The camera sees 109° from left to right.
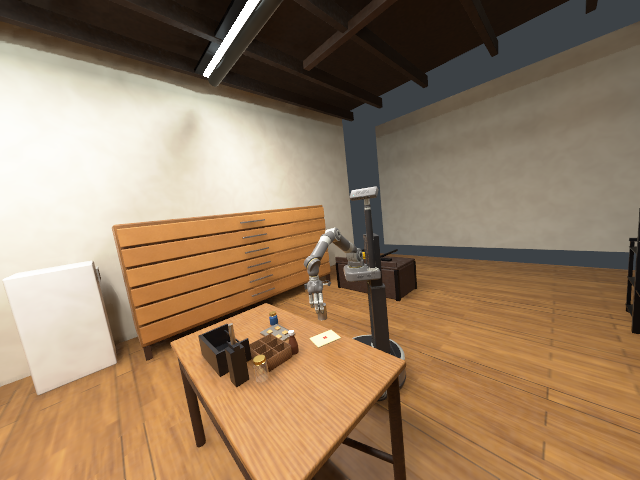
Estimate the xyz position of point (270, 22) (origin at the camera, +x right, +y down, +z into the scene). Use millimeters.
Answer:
(-698, -3068, 3215)

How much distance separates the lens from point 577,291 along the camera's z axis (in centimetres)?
335.6

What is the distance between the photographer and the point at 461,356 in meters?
2.295

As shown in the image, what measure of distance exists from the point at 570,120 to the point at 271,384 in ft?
25.427

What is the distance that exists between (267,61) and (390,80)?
9.856 feet

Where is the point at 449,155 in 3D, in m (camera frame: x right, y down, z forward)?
(3.881, -2.532, 6.831)

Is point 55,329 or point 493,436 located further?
point 55,329

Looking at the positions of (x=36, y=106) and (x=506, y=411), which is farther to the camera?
(x=36, y=106)

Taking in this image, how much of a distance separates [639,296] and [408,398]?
8.058ft

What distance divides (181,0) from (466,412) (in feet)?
16.815

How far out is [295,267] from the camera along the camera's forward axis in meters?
4.385

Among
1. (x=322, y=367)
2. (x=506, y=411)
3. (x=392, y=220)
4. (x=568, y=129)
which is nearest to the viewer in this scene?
(x=322, y=367)

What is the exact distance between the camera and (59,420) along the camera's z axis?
6.806 feet

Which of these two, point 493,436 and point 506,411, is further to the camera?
point 506,411

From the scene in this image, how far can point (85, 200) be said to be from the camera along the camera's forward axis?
313.5 cm

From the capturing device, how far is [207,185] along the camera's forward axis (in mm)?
4212

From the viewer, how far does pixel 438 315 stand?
10.284ft

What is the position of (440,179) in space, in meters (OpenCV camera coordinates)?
(3.764, -1.890, 7.119)

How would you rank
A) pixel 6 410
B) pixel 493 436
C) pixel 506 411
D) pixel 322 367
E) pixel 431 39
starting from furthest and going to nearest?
pixel 431 39
pixel 6 410
pixel 506 411
pixel 493 436
pixel 322 367

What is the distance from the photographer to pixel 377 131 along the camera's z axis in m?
8.346

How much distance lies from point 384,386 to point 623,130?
7.383 m

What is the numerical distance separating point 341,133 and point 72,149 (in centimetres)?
574.1

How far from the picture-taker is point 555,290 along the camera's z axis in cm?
346.6
